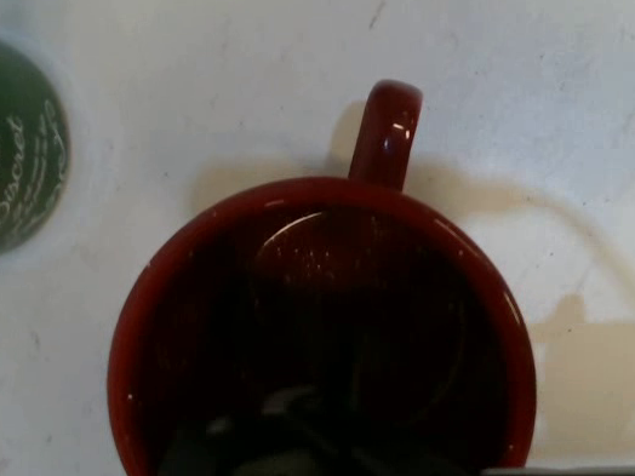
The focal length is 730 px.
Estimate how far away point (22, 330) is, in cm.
25.5
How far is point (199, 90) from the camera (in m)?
0.25
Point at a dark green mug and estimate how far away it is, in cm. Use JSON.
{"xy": [13, 159], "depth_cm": 20.9}
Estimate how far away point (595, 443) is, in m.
0.25
